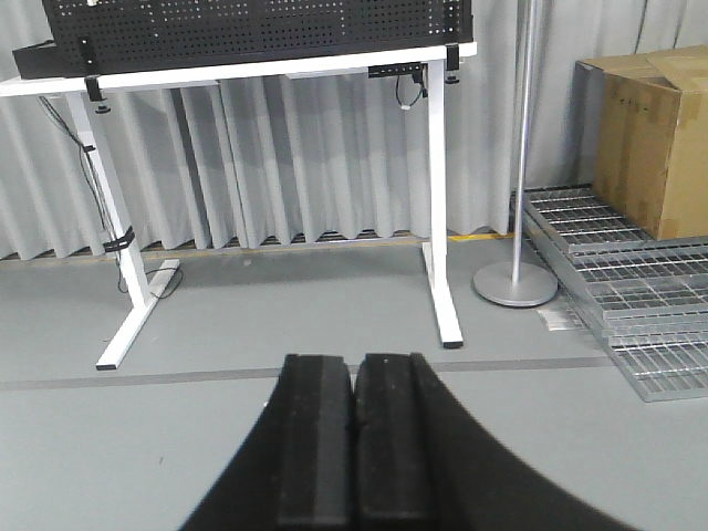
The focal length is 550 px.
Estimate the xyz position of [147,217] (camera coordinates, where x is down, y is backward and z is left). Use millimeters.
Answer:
(-133, -2339, 874)

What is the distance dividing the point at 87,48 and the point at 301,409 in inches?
57.41

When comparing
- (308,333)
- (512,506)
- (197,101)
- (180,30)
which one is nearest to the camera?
(512,506)

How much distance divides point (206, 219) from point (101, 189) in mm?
584

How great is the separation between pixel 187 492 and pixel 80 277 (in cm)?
132.3

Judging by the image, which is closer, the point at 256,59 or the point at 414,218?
the point at 256,59

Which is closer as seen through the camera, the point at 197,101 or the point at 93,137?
the point at 93,137

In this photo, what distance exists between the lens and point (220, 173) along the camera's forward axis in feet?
7.183

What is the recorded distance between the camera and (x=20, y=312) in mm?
2023

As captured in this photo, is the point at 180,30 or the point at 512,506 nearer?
the point at 512,506

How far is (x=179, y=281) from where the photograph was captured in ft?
7.028

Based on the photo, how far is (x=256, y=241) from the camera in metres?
2.281

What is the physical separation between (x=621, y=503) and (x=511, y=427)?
0.277 m

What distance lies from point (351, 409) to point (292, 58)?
132.3cm

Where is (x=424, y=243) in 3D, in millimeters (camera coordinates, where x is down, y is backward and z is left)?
(-18, -2214, -288)

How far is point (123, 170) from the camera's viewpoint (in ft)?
7.310

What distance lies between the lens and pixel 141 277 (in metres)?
1.909

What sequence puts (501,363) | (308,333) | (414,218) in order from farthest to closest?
(414,218), (308,333), (501,363)

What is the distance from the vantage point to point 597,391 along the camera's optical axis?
1.425 meters

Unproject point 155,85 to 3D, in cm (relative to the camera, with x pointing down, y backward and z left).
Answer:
(-42.1, -142.2, 51.0)

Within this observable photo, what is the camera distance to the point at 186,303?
1991mm

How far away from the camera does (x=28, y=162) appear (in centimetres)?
217.7

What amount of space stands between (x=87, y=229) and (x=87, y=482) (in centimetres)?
129.1
